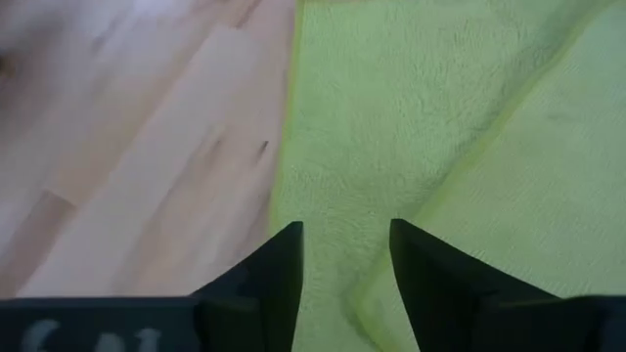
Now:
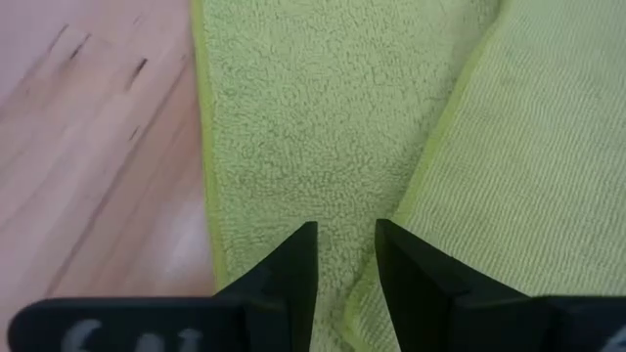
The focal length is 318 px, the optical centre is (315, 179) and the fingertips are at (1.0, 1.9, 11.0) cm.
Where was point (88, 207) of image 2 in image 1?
[230, 254]
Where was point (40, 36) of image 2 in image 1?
[197, 132]
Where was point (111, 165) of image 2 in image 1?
[245, 222]
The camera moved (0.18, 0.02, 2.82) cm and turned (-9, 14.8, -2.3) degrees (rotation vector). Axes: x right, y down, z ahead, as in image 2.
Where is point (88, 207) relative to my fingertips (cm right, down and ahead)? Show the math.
Match in image 1: (230, 254)
Lens distortion: small
With the camera's turn undone = (230, 254) rotated by (9, -14.8, 2.3) degrees = (134, 202)
Shift in x = 134 − 88 = 46 px
Pixels from centre = 134 − 315 = -181 px
Depth = (focal length × move right − pixels from centre × move ahead) / shift = (318 × 0.18 − (-181) × 2.82) / 46 = (57.24 − (-510.42)) / 46 = 567.66 / 46 = 12.3 cm
Right of the camera = (x − centre x) × depth / focal length = (88 − 315) × 12.3 / 318 = -8.8 cm
Down from the camera = (y − centre y) × depth / focal length = (207 − 179) × 12.3 / 318 = 1.1 cm
Offset = (right, down, depth) − fingertips = (-8.8, 1.1, 12.3) − (1.0, 1.9, 11.0) = (-9.8, -0.8, 1.3) cm
Between the fingers? no
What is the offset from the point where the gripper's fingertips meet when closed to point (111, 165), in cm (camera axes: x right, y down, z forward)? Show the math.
Match in image 1: (245, 222)
Lens distortion: small
With the camera's turn undone = (245, 222) rotated by (9, -14.8, 2.3) degrees = (152, 168)
Shift in x = 152 − 111 = 41 px
Pixels from centre = 152 − 315 = -163 px
Depth = (focal length × move right − pixels from centre × move ahead) / shift = (318 × 0.18 − (-163) × 2.82) / 41 = (57.24 − (-459.66)) / 41 = 516.9 / 41 = 12.6 cm
Right of the camera = (x − centre x) × depth / focal length = (111 − 315) × 12.6 / 318 = -8.1 cm
Down from the camera = (y − centre y) × depth / focal length = (165 − 179) × 12.6 / 318 = -0.6 cm
Offset = (right, down, depth) − fingertips = (-8.1, -0.6, 12.6) − (1.0, 1.9, 11.0) = (-9.1, -2.5, 1.6) cm
Between the fingers? no
